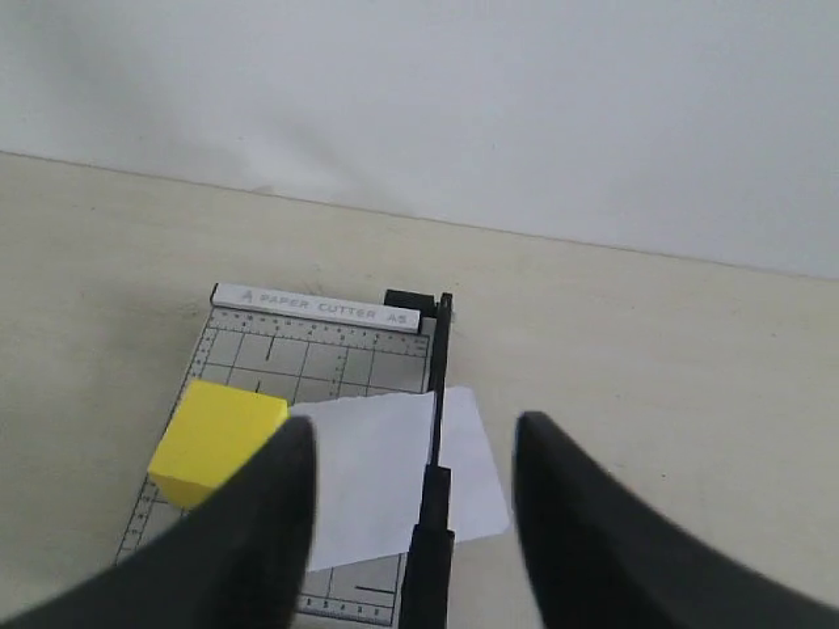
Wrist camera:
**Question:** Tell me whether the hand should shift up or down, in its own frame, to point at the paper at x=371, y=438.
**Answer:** Down.

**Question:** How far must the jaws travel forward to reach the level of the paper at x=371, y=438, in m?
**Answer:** 0.286 m.

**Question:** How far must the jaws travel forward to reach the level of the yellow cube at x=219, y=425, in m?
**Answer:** 0.235 m.

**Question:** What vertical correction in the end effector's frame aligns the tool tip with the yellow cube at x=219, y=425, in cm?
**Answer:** Down: 13.8 cm.

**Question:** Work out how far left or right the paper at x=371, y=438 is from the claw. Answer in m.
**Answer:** Left: 0.025 m.

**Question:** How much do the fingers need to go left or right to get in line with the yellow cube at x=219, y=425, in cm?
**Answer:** Left: 11.2 cm.

